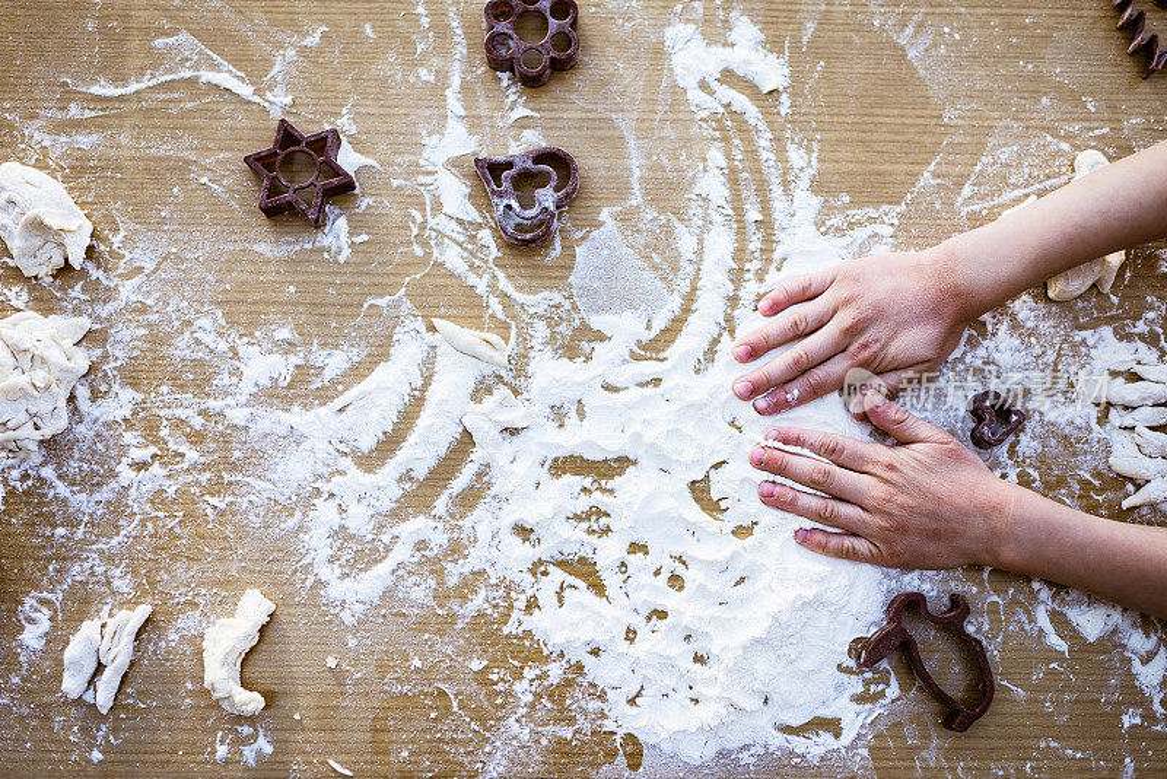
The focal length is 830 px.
What is the depth value of the brown cookie cutter at (916, 663)? [centimeters] -> 52.0 cm
Longest side of the brown cookie cutter at (916, 663) — how long? [centimeters] -> 9.0 cm
